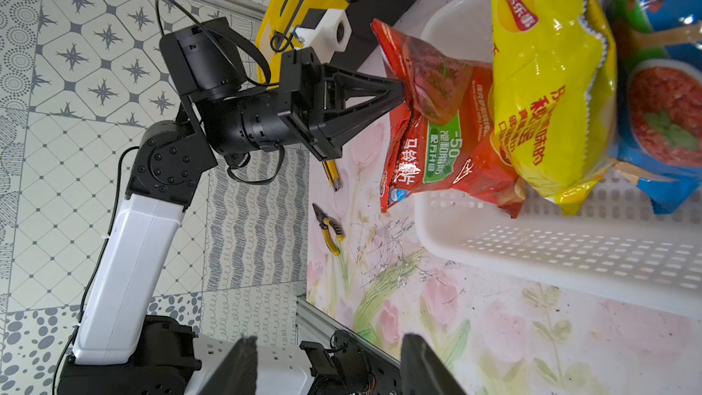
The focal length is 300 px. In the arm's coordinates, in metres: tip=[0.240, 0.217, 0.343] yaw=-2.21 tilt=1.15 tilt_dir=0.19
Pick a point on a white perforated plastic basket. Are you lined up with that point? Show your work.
White perforated plastic basket: pixel (678, 262)
Spot straight below the gripper: (605, 296)
Gap right in the image ≈ 0.028 m
Gap up in the image ≈ 0.022 m
Image right, in the arm's axes = (cos(yaw), sin(yaw)) = (cos(-2.21), sin(-2.21)) = (-0.597, -0.803)
Image up, in the arm's axes = (-sin(yaw), cos(yaw)) = (0.803, -0.597)
Move = gap right * image right + gap up * image up = 0.028 * (-0.597, -0.803) + 0.022 * (0.803, -0.597) = (0.001, -0.036) m
Goal = tip + move = (0.240, 0.217) + (0.001, -0.036) = (0.241, 0.181) m
Length of the move = sqrt(0.001^2 + (-0.036)^2) = 0.036 m
Lined up (within 0.02 m)? 0.036 >= 0.02, so no
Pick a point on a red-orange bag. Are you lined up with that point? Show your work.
Red-orange bag: pixel (441, 154)
Spot straight below the gripper: (605, 296)
Gap right in the image ≈ -0.075 m
Gap up in the image ≈ 0.104 m
Image right, in the arm's axes = (cos(yaw), sin(yaw)) = (cos(-2.21), sin(-2.21)) = (-0.597, -0.803)
Image up, in the arm's axes = (-sin(yaw), cos(yaw)) = (0.803, -0.597)
Move = gap right * image right + gap up * image up = -0.075 * (-0.597, -0.803) + 0.104 * (0.803, -0.597) = (0.128, -0.002) m
Goal = tip + move = (0.240, 0.217) + (0.128, -0.002) = (0.368, 0.215) m
Length of the move = sqrt(0.128^2 + (-0.002)^2) = 0.128 m
Lined up (within 0.02 m)? 0.128 >= 0.02, so no
